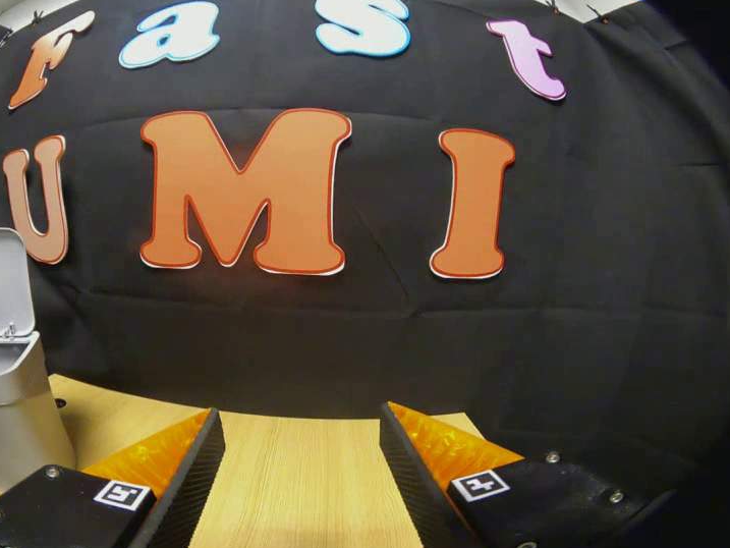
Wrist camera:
I'm wondering how far the point at column 182, row 63 is from the point at column 357, row 253.
a) 850 millimeters
b) 187 millimeters
c) 513 millimeters
d) 309 millimeters
c
How far does the point at column 357, row 253 lie from the point of view of this shot?
a) 266 millimeters
b) 520 millimeters
b
Identify the one closer to the camera: the point at column 395, row 326 or the point at column 244, row 153.
a) the point at column 395, row 326
b) the point at column 244, row 153
b
Tell me how far into the scene the point at column 182, row 63 sits, measured from the camera.
a) 406 millimeters
b) 209 millimeters
a
Estimate depth: the point at column 58, row 189.
a) 801 millimeters
b) 388 millimeters
b
camera to the point at column 142, row 44 distance pls
a) 130 millimeters
b) 223 millimeters
c) 381 millimeters
d) 650 millimeters
c
